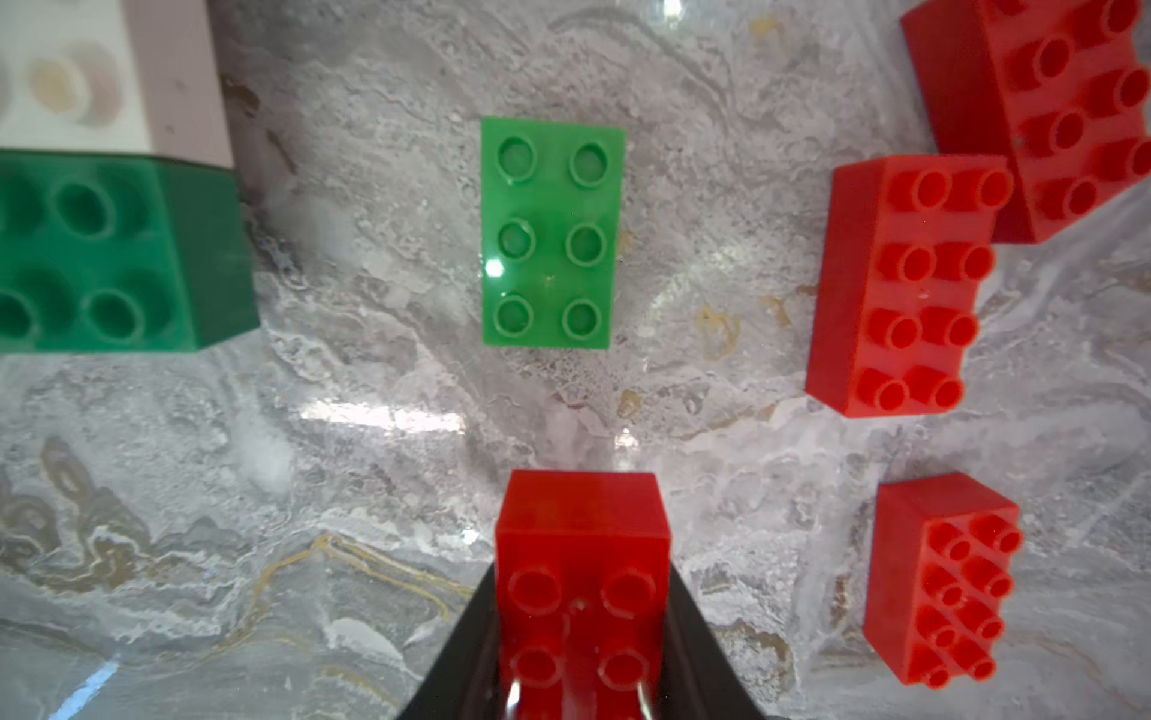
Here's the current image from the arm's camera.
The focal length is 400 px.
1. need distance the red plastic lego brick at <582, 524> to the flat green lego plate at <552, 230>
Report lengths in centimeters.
Estimated: 5.8 cm.
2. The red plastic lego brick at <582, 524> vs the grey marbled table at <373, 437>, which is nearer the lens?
The nearer one is the red plastic lego brick.
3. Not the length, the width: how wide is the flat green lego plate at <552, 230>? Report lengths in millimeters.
I'd estimate 31 mm.
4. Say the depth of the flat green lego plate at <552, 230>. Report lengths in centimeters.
Roughly 9.2 cm from the viewpoint.
